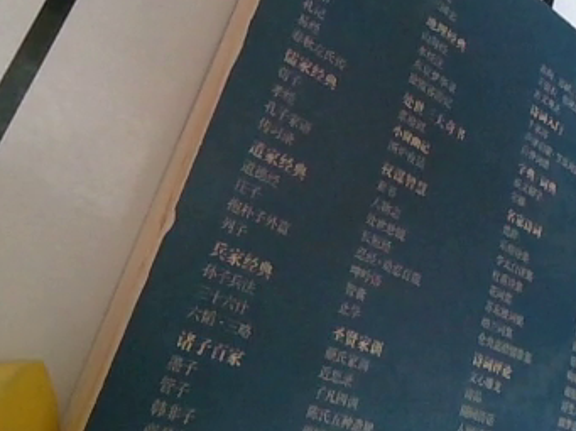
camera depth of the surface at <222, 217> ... 10.5 cm
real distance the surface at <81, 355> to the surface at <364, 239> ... 4.9 cm
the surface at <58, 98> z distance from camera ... 10.5 cm
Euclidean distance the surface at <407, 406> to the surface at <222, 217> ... 4.9 cm
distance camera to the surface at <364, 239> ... 11.8 cm
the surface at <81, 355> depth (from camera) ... 10.6 cm
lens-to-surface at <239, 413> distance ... 10.7 cm
